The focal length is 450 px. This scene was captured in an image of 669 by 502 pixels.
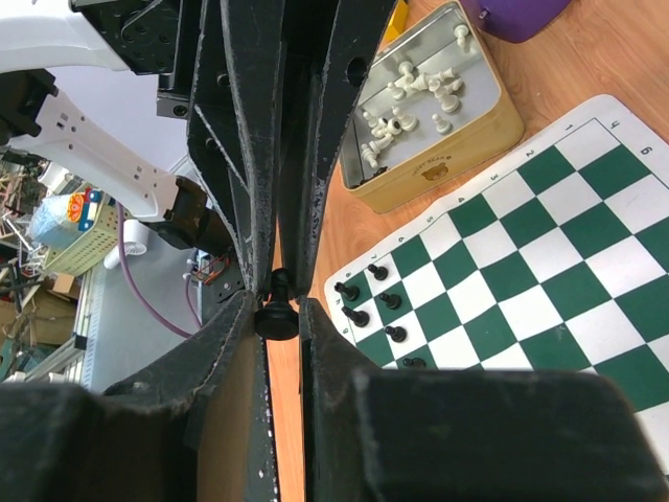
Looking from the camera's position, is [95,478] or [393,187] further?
[393,187]

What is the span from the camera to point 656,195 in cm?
35.8

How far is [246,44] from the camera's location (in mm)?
134

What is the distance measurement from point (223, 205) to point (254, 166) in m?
0.039

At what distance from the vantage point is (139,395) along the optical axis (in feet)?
0.203

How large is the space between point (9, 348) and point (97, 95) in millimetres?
2826

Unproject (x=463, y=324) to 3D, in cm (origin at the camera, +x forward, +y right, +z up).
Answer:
(41.3, 11.4, -6.6)

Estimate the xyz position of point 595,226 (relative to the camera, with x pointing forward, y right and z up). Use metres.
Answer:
(0.376, 0.208, 0.020)

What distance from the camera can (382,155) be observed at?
21.80 inches

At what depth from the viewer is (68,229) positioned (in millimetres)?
965

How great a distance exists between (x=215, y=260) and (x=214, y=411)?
2.117ft

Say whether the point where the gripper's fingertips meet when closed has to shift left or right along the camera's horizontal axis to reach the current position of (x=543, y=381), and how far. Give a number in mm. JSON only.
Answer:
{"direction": "right", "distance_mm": 35}

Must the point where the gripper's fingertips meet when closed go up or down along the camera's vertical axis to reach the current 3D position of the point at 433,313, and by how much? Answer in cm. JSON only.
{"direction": "down", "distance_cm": 4.2}

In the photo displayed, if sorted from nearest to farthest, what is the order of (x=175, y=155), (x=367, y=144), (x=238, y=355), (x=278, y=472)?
(x=238, y=355)
(x=278, y=472)
(x=367, y=144)
(x=175, y=155)

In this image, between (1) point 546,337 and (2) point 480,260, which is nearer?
(1) point 546,337

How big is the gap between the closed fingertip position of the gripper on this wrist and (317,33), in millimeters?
91

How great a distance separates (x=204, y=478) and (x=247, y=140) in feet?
0.340

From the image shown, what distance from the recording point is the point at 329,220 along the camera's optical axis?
22.70 inches

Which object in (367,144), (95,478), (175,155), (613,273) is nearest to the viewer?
(95,478)

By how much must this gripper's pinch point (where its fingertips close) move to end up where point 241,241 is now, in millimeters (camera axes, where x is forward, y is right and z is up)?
(18, -16, 21)

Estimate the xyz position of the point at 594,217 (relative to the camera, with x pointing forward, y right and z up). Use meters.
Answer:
(0.379, 0.209, 0.028)

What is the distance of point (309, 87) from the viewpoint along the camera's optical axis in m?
0.154

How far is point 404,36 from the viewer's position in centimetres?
53.6

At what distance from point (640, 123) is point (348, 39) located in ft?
1.123

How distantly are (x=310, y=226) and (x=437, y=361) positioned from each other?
0.985ft

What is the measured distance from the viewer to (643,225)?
14.00 inches

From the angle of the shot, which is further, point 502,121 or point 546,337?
point 502,121
